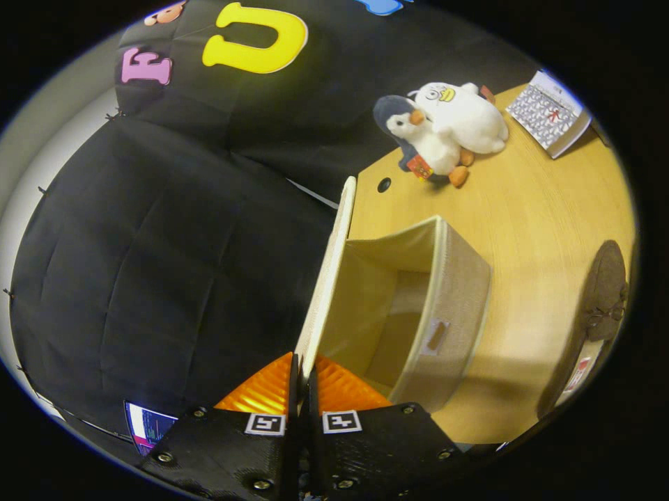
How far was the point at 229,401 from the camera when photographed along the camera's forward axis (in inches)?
2.89

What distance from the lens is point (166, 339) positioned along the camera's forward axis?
0.589m

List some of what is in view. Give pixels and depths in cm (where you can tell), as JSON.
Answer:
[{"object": "light wooden table", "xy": [541, 216]}, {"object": "thin beige fabric lid", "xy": [328, 278]}, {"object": "beige woven-fabric storage box", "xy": [450, 306], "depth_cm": 19.8}, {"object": "patterned book", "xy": [550, 111]}, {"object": "brown suede shoe", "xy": [603, 292]}]

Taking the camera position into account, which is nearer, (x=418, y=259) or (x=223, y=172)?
(x=418, y=259)

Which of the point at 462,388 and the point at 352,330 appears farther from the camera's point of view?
the point at 352,330

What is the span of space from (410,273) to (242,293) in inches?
24.96

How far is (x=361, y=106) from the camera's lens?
21.34 inches

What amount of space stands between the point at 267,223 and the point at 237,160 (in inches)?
14.37

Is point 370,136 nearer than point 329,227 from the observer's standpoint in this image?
Yes

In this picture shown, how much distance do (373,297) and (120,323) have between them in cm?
84.3

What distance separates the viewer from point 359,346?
37.0 centimetres

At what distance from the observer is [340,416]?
0.217 feet

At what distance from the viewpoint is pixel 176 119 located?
65.3cm

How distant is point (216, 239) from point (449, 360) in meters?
0.842

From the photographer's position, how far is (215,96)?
546 mm

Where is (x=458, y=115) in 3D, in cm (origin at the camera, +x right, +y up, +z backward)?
(23.4, 27.8, -29.6)

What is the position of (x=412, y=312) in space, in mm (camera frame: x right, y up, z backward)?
(142, -124, -381)

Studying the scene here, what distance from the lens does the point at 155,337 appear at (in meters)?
0.568
